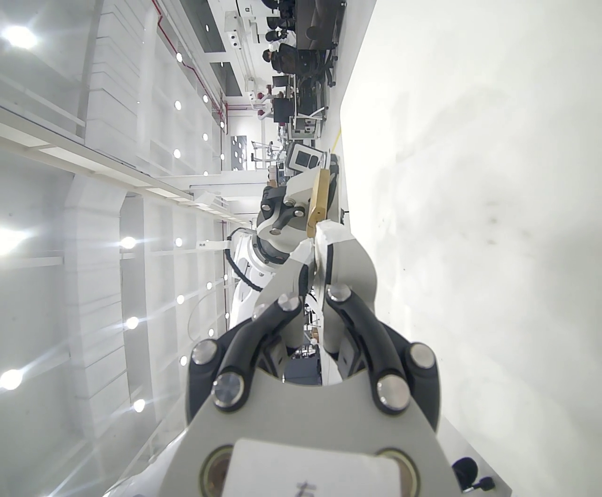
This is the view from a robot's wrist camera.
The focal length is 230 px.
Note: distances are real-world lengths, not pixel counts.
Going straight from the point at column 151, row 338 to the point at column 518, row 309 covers 5.1m.
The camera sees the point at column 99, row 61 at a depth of 2.8m.
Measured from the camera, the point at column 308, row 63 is 3.9m away.
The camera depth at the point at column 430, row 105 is 0.2m.
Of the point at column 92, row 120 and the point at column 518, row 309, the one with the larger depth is the point at column 92, row 120.
